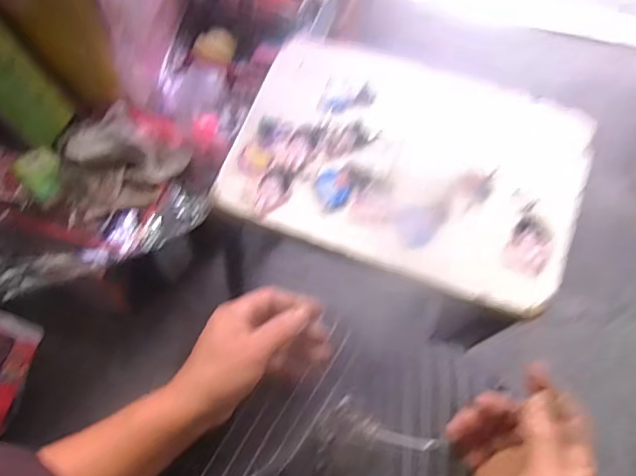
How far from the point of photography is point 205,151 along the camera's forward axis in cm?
61.9

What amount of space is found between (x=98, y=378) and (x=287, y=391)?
52.2 centimetres

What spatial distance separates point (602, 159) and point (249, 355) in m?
1.005

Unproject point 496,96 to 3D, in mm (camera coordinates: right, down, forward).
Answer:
(175, -142, 601)

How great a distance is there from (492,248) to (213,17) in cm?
51.6

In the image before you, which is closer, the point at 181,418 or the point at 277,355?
the point at 181,418

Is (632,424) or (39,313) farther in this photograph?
(632,424)

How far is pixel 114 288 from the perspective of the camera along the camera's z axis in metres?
0.791

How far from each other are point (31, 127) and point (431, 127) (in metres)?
0.477

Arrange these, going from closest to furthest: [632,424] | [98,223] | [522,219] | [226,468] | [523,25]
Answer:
[226,468] → [522,219] → [98,223] → [632,424] → [523,25]

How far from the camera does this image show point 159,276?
2.789ft

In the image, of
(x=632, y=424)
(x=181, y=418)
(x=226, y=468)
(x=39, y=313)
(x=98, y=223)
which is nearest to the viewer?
(x=181, y=418)

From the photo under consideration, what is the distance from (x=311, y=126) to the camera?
55.8cm

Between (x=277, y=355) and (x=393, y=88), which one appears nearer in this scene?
(x=277, y=355)

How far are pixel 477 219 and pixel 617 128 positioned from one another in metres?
0.783

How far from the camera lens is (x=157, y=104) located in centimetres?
73.7

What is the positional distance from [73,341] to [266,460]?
497 mm

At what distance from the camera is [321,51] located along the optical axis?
60.9 centimetres

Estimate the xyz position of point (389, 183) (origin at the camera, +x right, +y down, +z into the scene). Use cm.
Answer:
(6.5, -5.1, 54.5)

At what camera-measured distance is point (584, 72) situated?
123.4 centimetres

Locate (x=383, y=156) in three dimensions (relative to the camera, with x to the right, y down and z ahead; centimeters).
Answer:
(6.0, -7.9, 55.8)

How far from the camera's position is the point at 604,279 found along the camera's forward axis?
3.428 ft

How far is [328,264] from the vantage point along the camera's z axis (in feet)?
3.212
